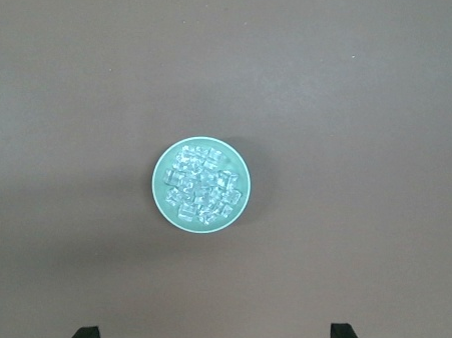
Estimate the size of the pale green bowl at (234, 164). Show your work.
Actual size ≈ 13.7 cm
Opposite edges: (166, 150), (236, 219)
Size in pixels = sqrt((236 - 166)^2 + (219 - 150)^2) = 98 px
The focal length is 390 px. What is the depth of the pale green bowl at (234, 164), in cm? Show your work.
Distance from the camera = focal length * actual size / size in pixels = 390 * 13.7 / 98 = 54.5 cm
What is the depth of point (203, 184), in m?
0.563
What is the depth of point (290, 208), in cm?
59.5
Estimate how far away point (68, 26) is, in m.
0.537
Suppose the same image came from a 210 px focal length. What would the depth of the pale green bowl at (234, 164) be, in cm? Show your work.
Distance from the camera = focal length * actual size / size in pixels = 210 * 13.7 / 98 = 29.4 cm
